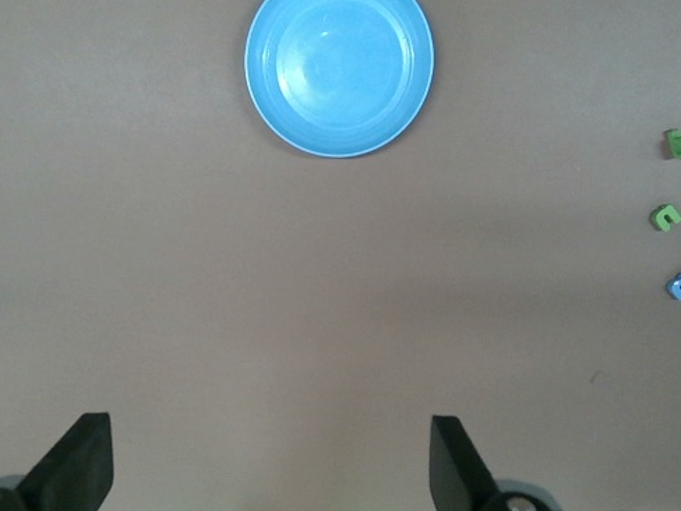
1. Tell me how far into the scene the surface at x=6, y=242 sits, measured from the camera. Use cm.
About 62.3 cm from the camera.
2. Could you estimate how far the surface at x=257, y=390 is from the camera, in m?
It's roughly 0.671 m from the lens.
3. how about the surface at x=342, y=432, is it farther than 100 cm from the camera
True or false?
False.
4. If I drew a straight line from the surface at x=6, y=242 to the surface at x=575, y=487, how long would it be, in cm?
Approximately 76.9 cm.
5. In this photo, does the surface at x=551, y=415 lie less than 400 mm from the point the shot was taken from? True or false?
False.
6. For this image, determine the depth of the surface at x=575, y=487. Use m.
Approximately 0.708 m.
